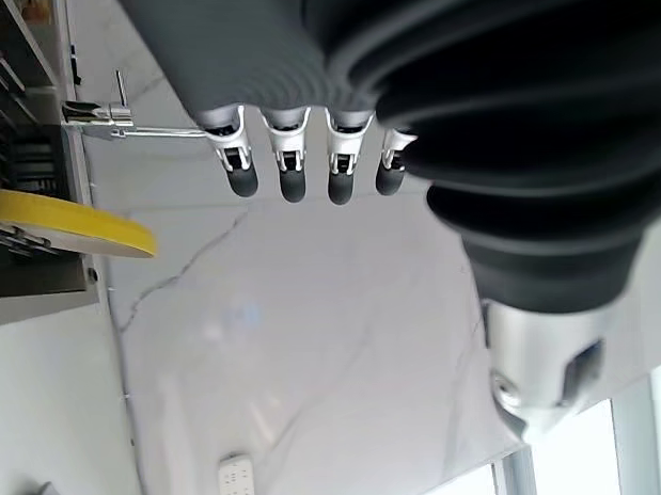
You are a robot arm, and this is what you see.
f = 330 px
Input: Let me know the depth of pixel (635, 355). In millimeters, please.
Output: I'd say 1088 mm.
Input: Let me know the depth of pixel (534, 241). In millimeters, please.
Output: Somewhere near 62 mm.
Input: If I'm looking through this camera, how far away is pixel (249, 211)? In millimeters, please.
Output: 770 mm, roughly.
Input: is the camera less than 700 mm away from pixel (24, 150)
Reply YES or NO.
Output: YES.
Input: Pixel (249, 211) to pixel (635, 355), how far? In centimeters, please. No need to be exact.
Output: Roughly 135 cm.
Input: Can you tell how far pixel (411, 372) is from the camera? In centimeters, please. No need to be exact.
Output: Somewhere near 89 cm.
